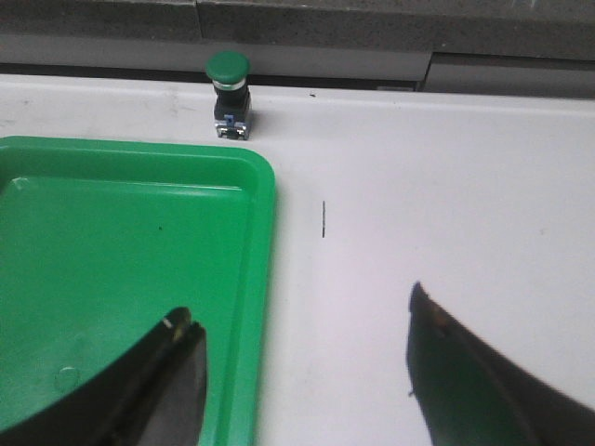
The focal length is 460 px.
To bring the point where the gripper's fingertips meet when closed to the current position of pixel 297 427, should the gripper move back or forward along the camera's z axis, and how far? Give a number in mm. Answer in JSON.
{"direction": "forward", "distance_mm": 183}

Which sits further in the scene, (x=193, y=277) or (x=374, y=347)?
(x=193, y=277)

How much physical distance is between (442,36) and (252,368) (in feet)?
1.085

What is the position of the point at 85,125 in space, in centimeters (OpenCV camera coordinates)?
(-20.3, -8.4, 44.6)

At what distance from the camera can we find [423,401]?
103mm

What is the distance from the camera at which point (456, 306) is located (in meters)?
0.351

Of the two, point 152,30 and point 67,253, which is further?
point 152,30

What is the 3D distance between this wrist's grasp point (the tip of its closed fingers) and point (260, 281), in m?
0.215

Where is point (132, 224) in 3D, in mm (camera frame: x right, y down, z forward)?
(-135, 10, 382)

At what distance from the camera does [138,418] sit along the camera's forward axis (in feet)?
0.248

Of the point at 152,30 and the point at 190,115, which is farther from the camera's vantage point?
the point at 190,115

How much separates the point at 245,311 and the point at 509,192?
260 mm

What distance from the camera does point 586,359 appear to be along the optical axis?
32.9cm

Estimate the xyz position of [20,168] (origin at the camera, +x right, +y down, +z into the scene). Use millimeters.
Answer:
(-237, -38, 400)

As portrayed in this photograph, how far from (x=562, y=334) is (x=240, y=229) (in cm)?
25.7

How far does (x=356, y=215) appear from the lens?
1.299 feet

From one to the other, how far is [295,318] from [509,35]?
31.5cm

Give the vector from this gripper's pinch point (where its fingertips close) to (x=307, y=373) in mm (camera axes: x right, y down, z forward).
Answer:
(6, 80, 202)

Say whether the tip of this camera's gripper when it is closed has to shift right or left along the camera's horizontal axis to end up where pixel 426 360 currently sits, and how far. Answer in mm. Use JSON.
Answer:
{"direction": "right", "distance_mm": 25}

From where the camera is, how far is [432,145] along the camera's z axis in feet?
1.452

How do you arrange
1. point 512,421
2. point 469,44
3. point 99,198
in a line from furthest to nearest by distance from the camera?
point 469,44 > point 99,198 > point 512,421

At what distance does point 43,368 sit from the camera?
1.036ft

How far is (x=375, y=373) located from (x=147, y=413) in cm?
26.6

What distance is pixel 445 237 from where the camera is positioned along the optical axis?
385 mm

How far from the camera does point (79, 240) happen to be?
372 mm

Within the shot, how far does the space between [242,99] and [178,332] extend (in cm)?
34.1

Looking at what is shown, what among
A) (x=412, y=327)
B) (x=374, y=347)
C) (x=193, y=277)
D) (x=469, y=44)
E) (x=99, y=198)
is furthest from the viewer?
(x=469, y=44)
